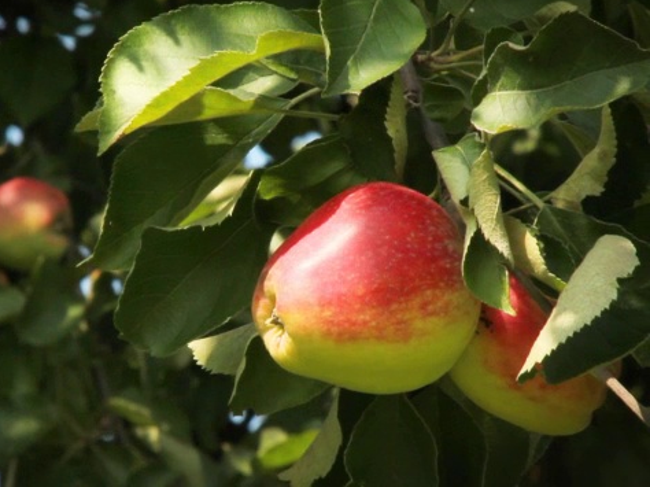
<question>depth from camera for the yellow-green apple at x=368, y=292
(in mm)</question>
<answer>768 millimeters</answer>
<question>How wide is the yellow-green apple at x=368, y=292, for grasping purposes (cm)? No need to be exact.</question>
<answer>7 centimeters</answer>
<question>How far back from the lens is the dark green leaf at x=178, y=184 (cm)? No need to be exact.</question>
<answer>84 centimeters</answer>
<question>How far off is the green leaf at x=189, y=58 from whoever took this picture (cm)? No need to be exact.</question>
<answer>79 centimeters</answer>
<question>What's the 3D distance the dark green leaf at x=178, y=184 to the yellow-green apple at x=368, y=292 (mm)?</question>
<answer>103 millimeters</answer>
